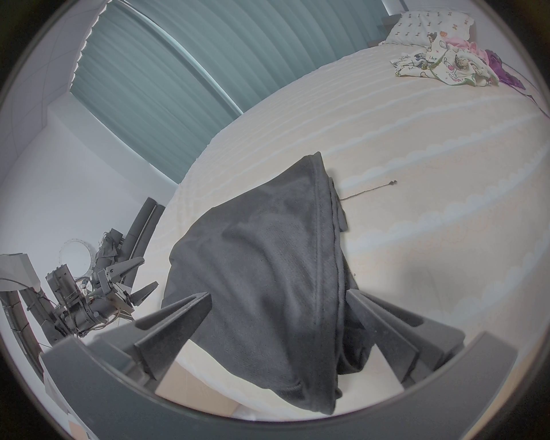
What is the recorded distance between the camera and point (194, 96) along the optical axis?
1.13m

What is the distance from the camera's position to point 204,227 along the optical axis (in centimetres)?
22.8

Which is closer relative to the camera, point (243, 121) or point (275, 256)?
point (275, 256)

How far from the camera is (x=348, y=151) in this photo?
18.2cm

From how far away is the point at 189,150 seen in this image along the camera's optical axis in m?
1.67

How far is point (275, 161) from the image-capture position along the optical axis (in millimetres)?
277

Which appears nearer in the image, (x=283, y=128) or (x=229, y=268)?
(x=229, y=268)

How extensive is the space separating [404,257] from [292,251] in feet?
0.30

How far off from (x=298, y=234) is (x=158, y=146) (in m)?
2.35

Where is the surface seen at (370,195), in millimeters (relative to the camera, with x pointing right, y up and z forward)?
(97, 25, 134)

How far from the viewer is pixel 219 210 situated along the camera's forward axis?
0.748 ft

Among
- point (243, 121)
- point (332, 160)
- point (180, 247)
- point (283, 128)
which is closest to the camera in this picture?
point (332, 160)

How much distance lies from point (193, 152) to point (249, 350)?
7.050ft

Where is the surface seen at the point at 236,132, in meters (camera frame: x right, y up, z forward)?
(-0.204, 0.466, 0.705)

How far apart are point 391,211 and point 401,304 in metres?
0.08

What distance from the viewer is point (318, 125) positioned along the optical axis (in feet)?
0.88

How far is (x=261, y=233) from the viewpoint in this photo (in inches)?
5.97

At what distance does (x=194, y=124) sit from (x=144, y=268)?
5.349ft

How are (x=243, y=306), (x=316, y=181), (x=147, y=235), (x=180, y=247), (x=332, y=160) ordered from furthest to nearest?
1. (x=147, y=235)
2. (x=180, y=247)
3. (x=332, y=160)
4. (x=316, y=181)
5. (x=243, y=306)

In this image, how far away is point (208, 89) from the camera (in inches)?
42.85

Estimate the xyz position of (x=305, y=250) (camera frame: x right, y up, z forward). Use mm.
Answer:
(26, -25, 120)

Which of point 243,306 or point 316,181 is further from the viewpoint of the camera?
point 316,181

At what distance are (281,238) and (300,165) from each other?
0.09 meters
